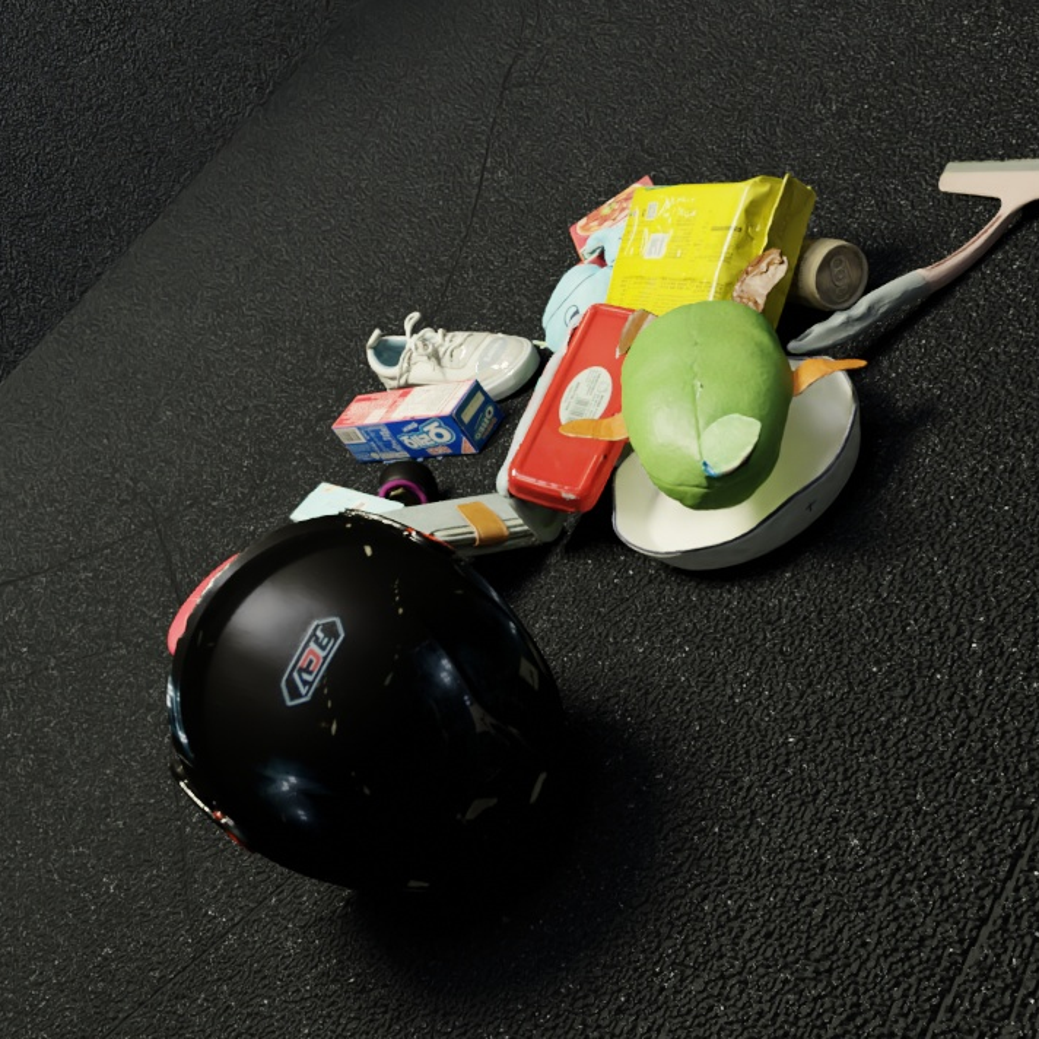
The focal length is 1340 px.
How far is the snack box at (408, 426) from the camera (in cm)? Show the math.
Edge pixels: (333, 431), (503, 412)
Physical span ≈ 17.9 cm
Span in the image = √((503 − 333)² + (431 − 412)²) = 171 px
Depth = focal length × physical span ÷ span in the image = 1340 × 17.9 ÷ 171 = 140.3 cm
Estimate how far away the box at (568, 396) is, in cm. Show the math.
Edge pixels: (629, 309), (542, 506)
Physical span ≈ 18.0 cm
Span in the image = √((629 − 542)² + (506 − 309)²) = 215 px
Depth = focal length × physical span ÷ span in the image = 1340 × 18.0 ÷ 215 = 112.2 cm
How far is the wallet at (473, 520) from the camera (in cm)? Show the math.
Edge pixels: (384, 514), (563, 528)
Physical span ≈ 15.2 cm
Span in the image = √((563 − 384)² + (528 − 514)²) = 180 px
Depth = focal length × physical span ÷ span in the image = 1340 × 15.2 ÷ 180 = 113.2 cm
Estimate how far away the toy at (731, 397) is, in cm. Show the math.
Edge pixels: (769, 253), (605, 442)
Physical span ≈ 18.3 cm
Span in the image = √((769 − 605)² + (442 − 253)²) = 250 px
Depth = focal length × physical span ÷ span in the image = 1340 × 18.3 ÷ 250 = 98.1 cm
